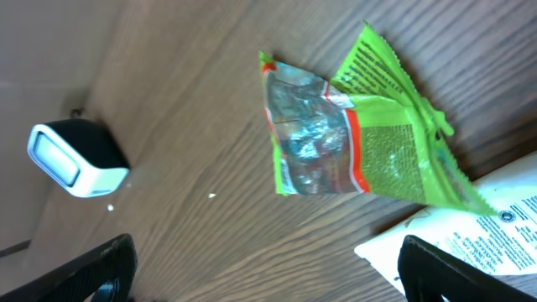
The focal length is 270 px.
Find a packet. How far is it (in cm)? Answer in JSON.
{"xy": [358, 130], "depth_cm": 21.7}
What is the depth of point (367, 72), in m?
0.215
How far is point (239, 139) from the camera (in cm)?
30.8
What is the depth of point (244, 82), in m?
0.290
